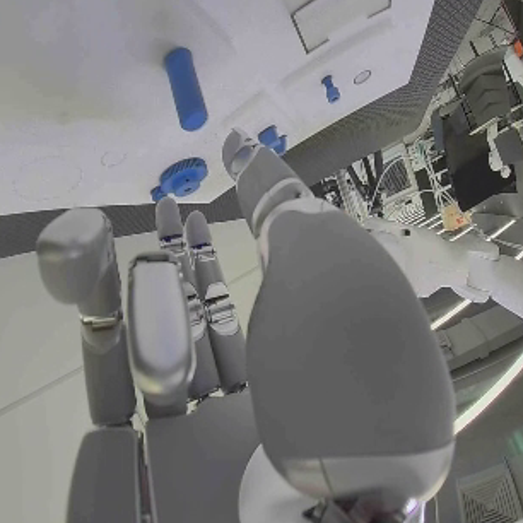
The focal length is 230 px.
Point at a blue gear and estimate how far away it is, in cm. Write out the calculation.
Position in the image: (182, 175)
Opposite edges: (157, 184), (207, 172)
Apparent size = sqrt((207 - 157)**2 + (184 - 172)**2) = 51 px
True size ~ 6.2 cm
Distance = focal length * true size / apparent size = 230 * 6.2 / 51 = 28.0 cm
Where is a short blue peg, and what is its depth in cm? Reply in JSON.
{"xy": [182, 88], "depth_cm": 10.9}
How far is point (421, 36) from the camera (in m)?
0.170
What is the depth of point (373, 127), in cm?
40.9
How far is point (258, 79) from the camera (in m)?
0.174
